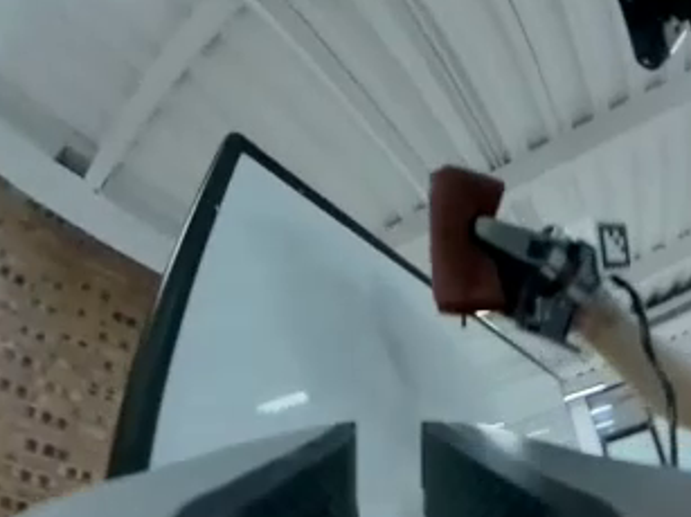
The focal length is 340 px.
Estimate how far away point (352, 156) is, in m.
1.780
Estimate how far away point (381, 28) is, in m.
1.297
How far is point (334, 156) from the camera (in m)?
1.768
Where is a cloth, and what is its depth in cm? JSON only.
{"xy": [464, 237], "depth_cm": 33.6}
